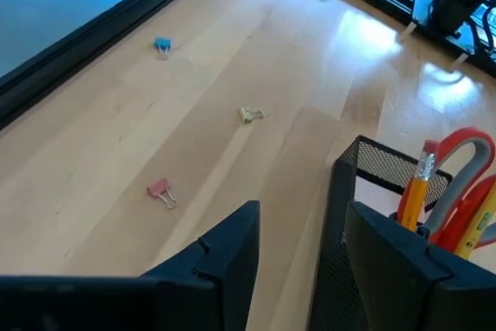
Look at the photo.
Q1. Suppose the image is mirrored top-to-bottom; is the blue clip located at (x=162, y=44) then positioned lower in it than the pale clip located at (x=250, y=114)?
A1. yes

Q2. Suppose the pale clip located at (x=250, y=114) is to be moved into the blue clip located at (x=162, y=44)'s column of the photo. Is the needed shift toward the left?
A2. yes

Q3. Told to pick the object farther left in the photo, which should the robot choose: the pale clip located at (x=250, y=114) or the pink clip located at (x=161, y=188)?
A3. the pink clip

Q4. To grab the blue clip located at (x=162, y=44), should the gripper move toward the right or left side of the image?
A4. left

Q5. To push the pink clip located at (x=161, y=188) off the farther of the photo's left and right edges, which side of it do I poke, left or right?
A5. left

